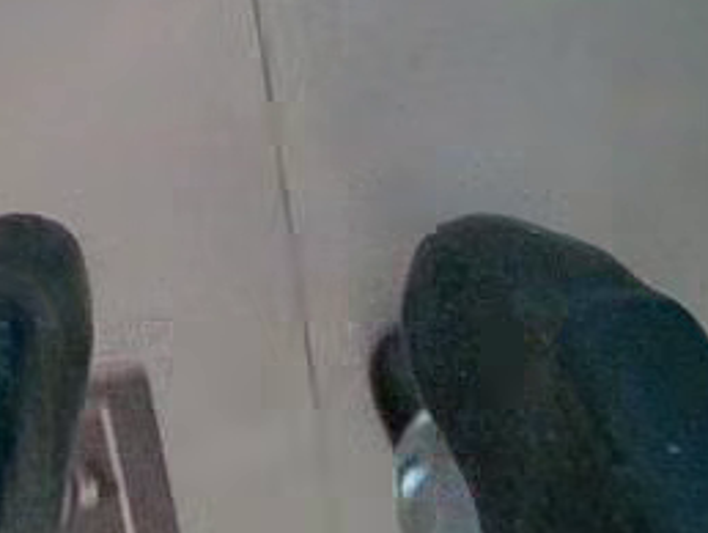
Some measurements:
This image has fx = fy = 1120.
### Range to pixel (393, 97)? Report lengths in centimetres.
63.0 centimetres.

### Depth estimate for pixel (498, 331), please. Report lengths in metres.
Pixel (498, 331) sits about 0.085 metres away.

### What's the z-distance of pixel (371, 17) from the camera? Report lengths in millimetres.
626 millimetres from the camera.

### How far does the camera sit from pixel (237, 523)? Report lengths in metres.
It's 0.659 metres away.

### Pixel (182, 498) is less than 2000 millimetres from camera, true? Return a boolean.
True

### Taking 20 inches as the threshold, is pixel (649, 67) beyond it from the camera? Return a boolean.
True

